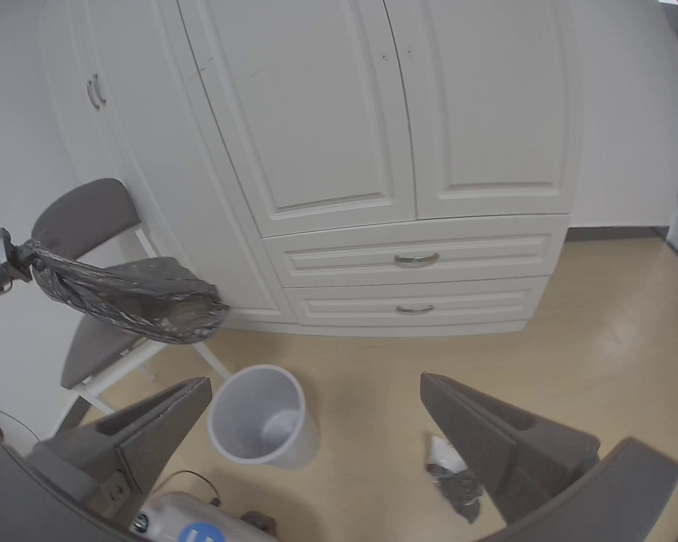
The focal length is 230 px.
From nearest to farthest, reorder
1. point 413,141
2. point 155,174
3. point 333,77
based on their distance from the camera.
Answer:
point 333,77, point 413,141, point 155,174

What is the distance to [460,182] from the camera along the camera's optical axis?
434 millimetres

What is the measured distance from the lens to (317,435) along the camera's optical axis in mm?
532

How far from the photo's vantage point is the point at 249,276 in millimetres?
700

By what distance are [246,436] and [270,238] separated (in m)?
0.56

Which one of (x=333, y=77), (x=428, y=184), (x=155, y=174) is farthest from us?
(x=155, y=174)

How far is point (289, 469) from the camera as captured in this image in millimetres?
484

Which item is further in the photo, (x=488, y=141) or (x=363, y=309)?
(x=363, y=309)

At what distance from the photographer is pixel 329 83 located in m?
0.35

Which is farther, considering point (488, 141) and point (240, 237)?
point (240, 237)

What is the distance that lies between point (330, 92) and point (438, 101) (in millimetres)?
202

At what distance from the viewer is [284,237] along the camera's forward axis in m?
0.58

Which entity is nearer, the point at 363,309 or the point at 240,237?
the point at 240,237

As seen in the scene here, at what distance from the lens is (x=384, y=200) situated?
1.602 feet

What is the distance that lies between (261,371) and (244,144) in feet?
1.75

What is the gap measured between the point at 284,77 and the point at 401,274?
53.0 centimetres

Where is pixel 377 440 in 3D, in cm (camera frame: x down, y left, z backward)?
(45.4, -11.5, -52.6)

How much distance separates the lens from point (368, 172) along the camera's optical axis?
0.45m

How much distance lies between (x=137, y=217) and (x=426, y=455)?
112.2cm

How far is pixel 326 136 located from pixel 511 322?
77.6 cm

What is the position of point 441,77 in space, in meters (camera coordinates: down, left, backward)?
(-0.345, -0.196, -0.317)

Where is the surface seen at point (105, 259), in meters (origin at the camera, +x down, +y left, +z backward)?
(-0.052, 1.122, -0.748)

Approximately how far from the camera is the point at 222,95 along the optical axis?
1.215ft
